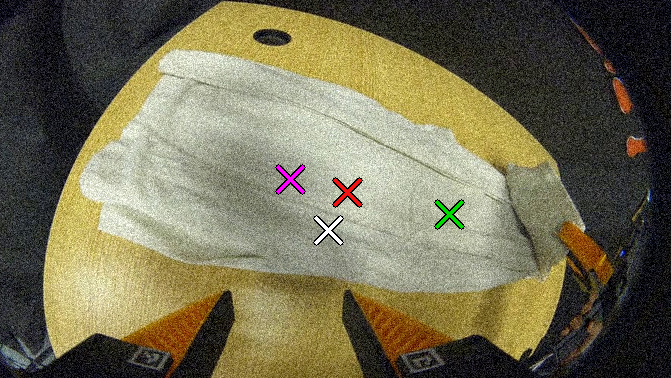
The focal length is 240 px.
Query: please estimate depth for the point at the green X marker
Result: approximately 24.7 centimeters
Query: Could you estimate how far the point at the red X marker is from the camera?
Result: approximately 20.9 centimeters
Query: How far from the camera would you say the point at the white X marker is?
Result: approximately 19.4 centimeters
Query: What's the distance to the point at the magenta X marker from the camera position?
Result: approximately 19.5 centimeters
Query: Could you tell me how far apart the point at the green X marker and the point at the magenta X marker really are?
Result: approximately 17.8 centimeters
